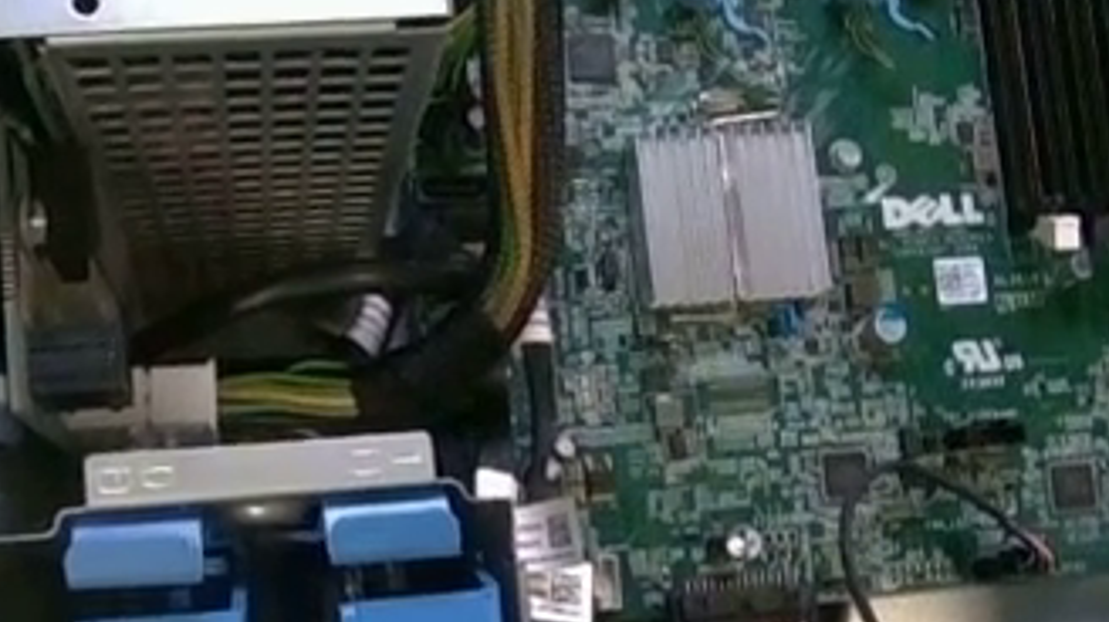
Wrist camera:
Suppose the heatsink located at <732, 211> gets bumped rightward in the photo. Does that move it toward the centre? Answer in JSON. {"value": "no"}
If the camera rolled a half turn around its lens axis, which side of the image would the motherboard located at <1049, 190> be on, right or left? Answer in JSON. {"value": "left"}
